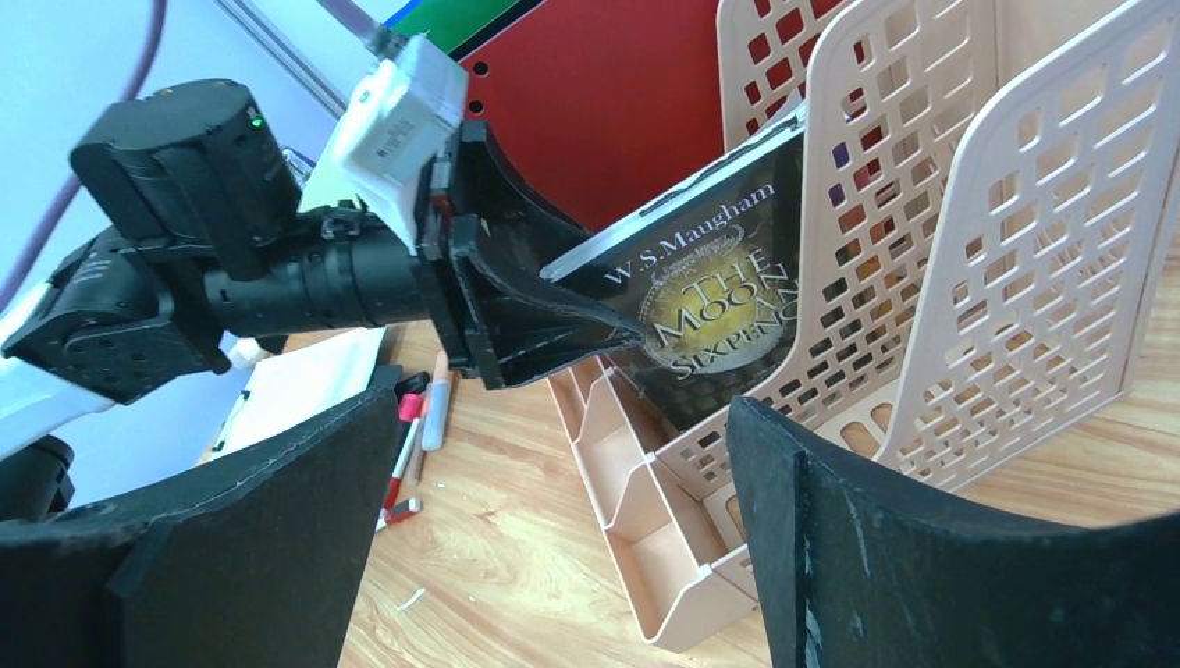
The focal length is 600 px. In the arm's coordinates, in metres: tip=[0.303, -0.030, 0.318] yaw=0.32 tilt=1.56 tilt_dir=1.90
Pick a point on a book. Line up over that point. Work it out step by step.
Book: pixel (690, 265)
Spot straight below the gripper: (818, 641)
Gap right in the image ≈ 0.007 m (measured parallel to the ground, though from here the point appears left of the landing spot)
Gap up in the image ≈ 0.151 m
Image right, in the arm's axes = (cos(yaw), sin(yaw)) = (cos(0.32), sin(0.32)) = (0.949, 0.315)
Image up, in the arm's axes = (-sin(yaw), cos(yaw)) = (-0.315, 0.949)
Move = gap right * image right + gap up * image up = 0.007 * (0.949, 0.315) + 0.151 * (-0.315, 0.949) = (-0.041, 0.146) m
Goal = tip + move = (0.303, -0.030) + (-0.041, 0.146) = (0.262, 0.116) m
Distance to move = sqrt((-0.041)^2 + 0.146^2) = 0.152 m
Lined up already (within 0.02 m)? 0.152 >= 0.02, so no
